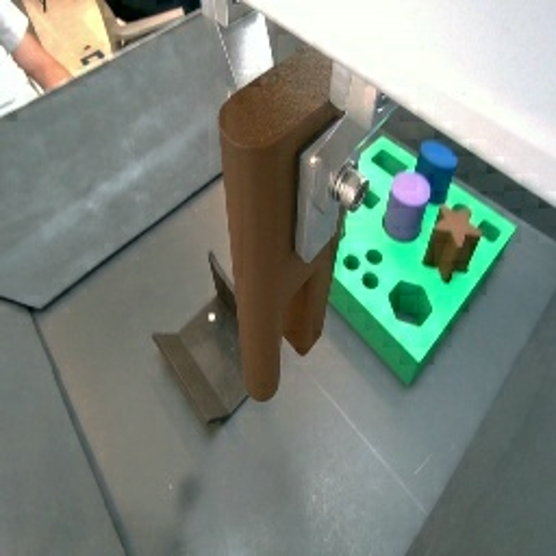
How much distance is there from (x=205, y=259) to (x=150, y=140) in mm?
189

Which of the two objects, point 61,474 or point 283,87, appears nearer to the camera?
point 283,87

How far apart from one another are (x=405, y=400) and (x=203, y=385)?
0.808 ft

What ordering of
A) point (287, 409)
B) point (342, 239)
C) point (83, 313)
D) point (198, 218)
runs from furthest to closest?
point (198, 218) > point (83, 313) > point (342, 239) > point (287, 409)

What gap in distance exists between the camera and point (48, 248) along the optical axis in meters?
0.507

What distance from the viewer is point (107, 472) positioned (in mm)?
391

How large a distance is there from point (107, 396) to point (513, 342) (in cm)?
53.0

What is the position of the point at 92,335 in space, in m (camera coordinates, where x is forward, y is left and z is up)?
(0.481, 0.256, -0.062)

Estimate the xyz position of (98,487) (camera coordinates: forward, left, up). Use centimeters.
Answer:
(38.3, 19.7, -17.9)

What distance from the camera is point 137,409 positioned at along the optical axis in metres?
0.425

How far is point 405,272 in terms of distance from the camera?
0.438 metres

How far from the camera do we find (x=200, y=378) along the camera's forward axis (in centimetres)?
42.3

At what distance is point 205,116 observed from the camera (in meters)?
0.616

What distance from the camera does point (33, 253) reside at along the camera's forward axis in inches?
19.62

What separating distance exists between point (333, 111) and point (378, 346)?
1.153ft

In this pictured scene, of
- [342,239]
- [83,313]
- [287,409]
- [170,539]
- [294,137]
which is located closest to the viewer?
[294,137]

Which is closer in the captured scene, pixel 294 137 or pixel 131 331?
pixel 294 137

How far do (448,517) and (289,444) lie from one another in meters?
0.168

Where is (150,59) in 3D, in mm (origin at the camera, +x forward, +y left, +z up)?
(582, 209, 284)

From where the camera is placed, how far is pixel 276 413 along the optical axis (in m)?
0.412

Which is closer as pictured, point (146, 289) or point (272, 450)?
point (272, 450)

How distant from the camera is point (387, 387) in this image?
0.419m

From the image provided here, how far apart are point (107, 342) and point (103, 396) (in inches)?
2.45
